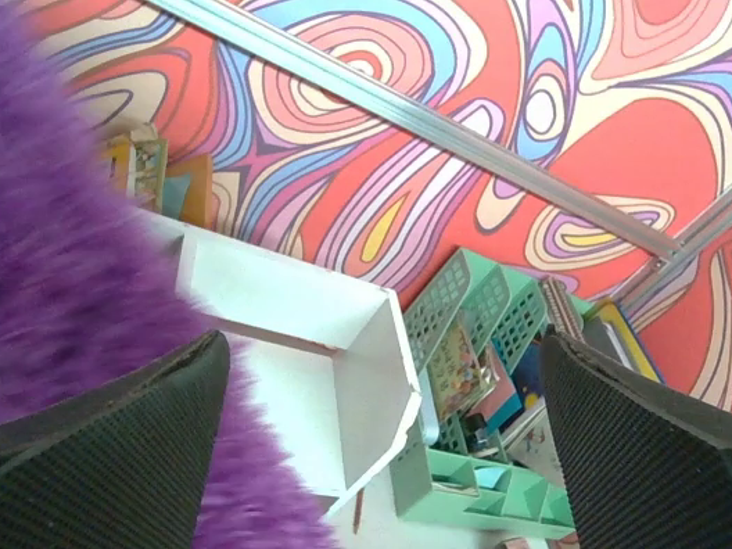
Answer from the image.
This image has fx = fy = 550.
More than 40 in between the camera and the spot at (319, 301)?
no

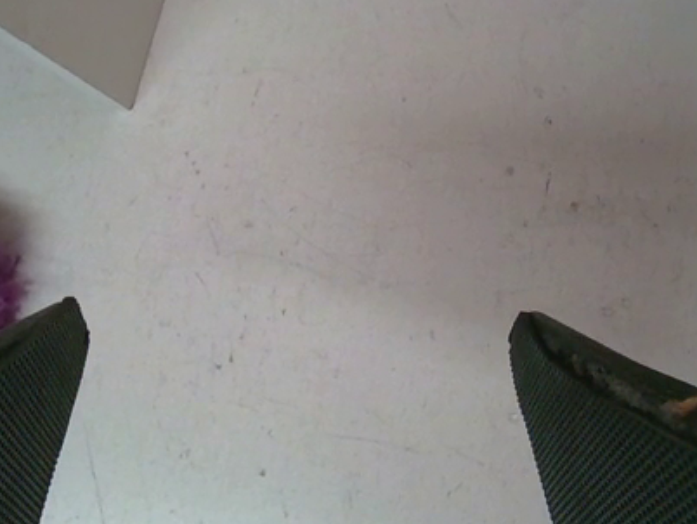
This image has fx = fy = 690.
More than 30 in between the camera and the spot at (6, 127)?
no

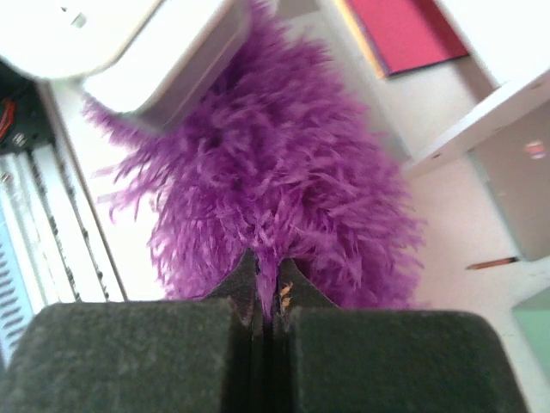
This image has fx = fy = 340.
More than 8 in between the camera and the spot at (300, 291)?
no

